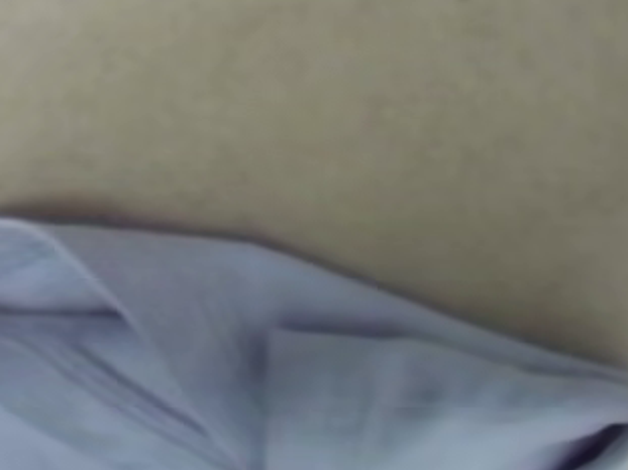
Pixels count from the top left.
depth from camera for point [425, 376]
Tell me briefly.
Point [425, 376] sits 15.3 cm from the camera.
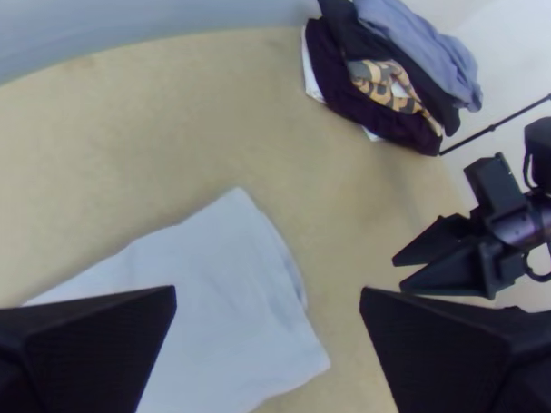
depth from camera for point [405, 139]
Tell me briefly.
Point [405, 139] sits 52.5 cm from the camera.
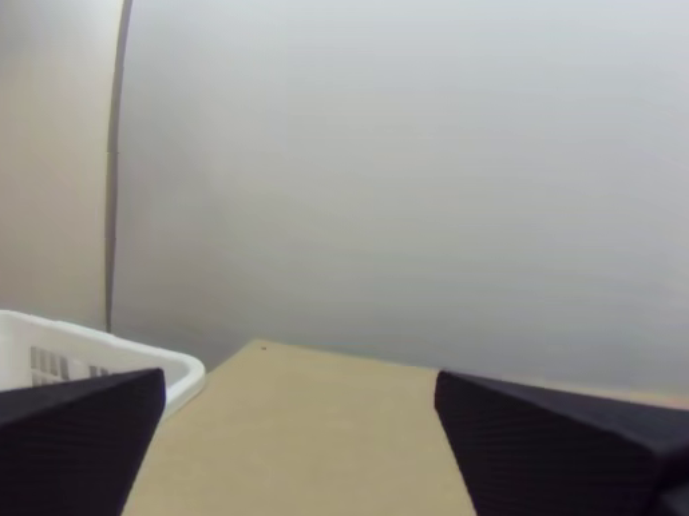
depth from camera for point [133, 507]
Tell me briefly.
Point [133, 507] sits 22.7 cm from the camera.
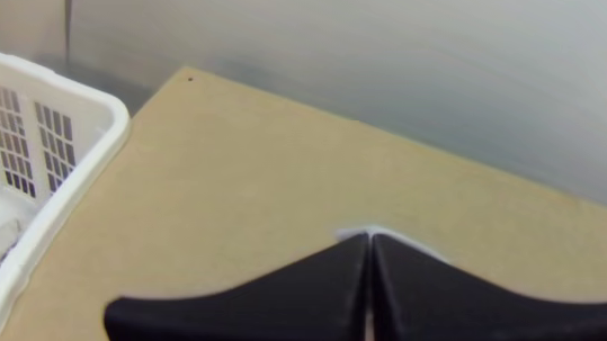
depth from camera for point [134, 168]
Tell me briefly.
Point [134, 168] sits 36.3 cm from the camera.
